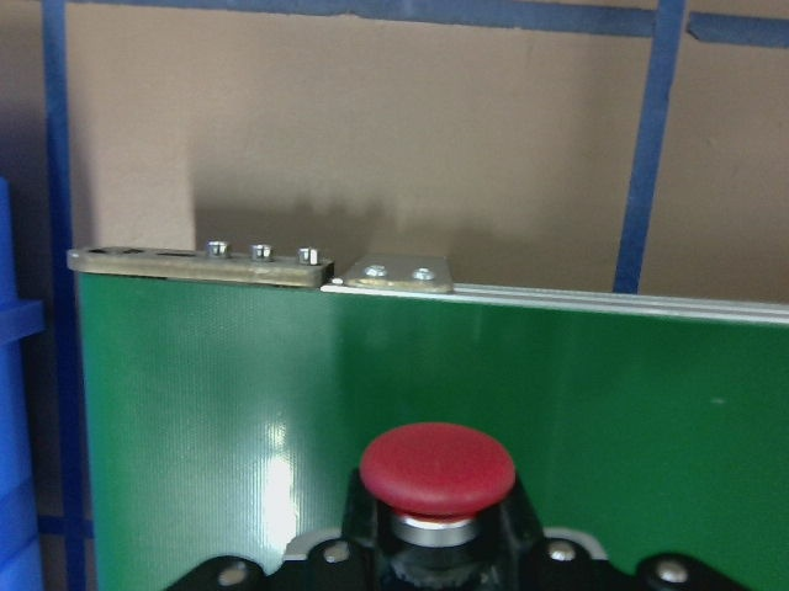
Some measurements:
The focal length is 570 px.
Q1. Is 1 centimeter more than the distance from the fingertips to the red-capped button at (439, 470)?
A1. No.

